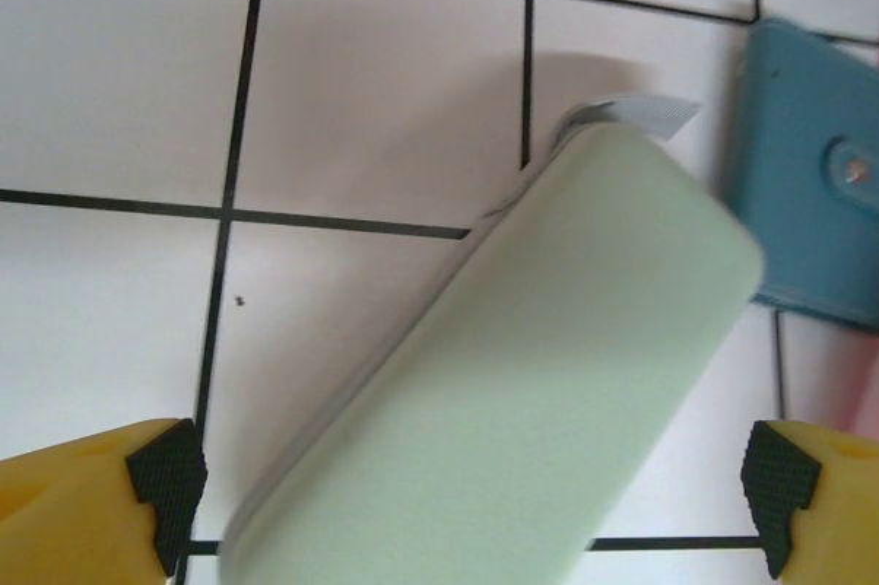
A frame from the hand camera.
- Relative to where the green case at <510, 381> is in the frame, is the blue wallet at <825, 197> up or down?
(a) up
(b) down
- a
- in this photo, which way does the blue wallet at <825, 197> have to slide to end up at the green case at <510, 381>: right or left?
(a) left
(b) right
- a
